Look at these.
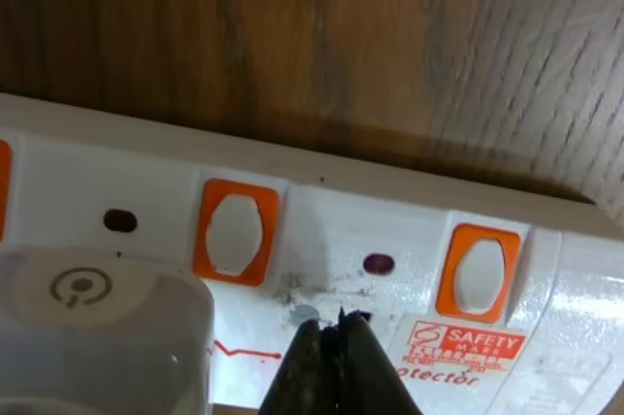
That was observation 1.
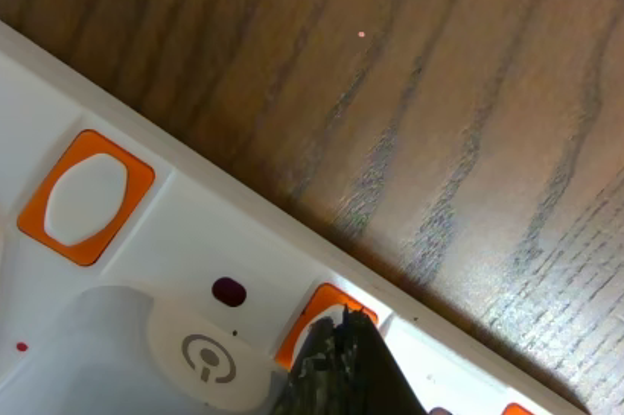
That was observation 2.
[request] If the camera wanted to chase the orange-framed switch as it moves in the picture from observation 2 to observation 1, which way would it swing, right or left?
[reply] right
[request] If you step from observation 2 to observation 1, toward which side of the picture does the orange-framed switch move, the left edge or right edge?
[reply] right edge
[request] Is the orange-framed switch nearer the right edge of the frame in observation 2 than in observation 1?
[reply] no
